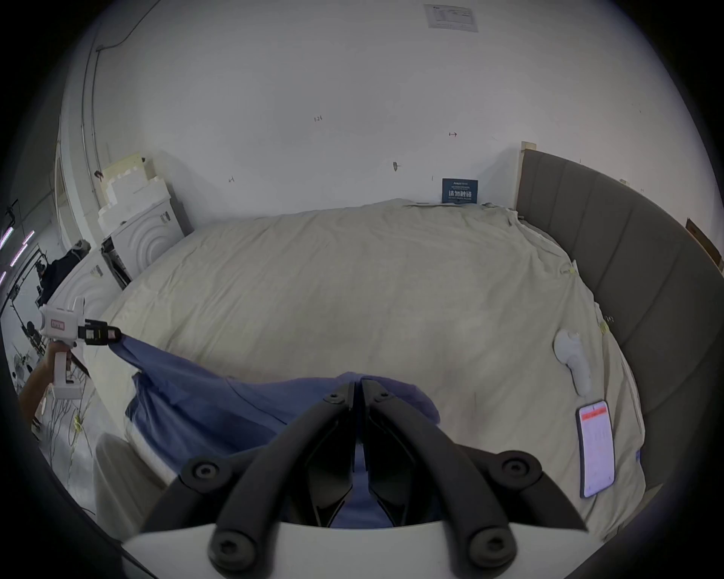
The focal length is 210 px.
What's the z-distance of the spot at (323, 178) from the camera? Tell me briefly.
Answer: Estimated at 986 mm.
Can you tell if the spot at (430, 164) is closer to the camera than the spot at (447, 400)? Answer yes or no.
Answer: no
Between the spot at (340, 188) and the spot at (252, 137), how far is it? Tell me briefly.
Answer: Estimated: 596 mm.
